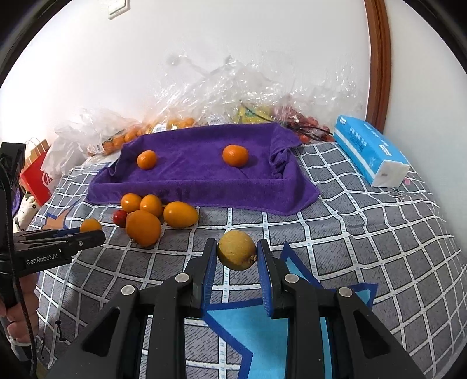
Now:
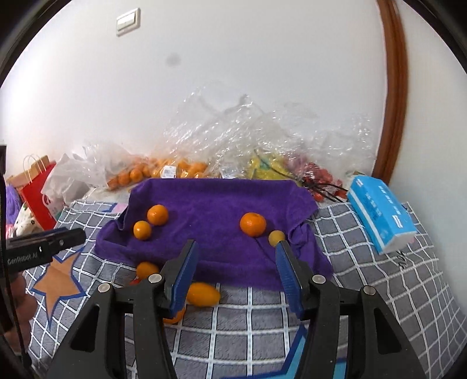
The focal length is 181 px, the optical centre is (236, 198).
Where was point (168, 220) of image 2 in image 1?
[157, 163]
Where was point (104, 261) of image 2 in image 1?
[94, 207]
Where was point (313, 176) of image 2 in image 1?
[297, 120]
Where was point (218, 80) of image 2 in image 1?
[204, 45]
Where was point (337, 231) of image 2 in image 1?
[324, 164]
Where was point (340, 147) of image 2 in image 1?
[324, 96]
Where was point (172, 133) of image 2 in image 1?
[162, 94]
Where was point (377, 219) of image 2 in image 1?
[363, 149]
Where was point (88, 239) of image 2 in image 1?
[82, 194]
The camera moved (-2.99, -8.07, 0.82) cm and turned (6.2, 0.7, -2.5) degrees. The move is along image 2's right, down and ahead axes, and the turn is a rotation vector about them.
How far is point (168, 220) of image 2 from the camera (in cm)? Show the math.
Same point in image 1: (157, 163)
Lens distortion: too large to triangulate
Estimated depth ≈ 32.5 cm
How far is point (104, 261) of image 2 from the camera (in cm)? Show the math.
Same point in image 1: (94, 207)
Lens distortion: too large to triangulate
Estimated depth ≈ 24.3 cm
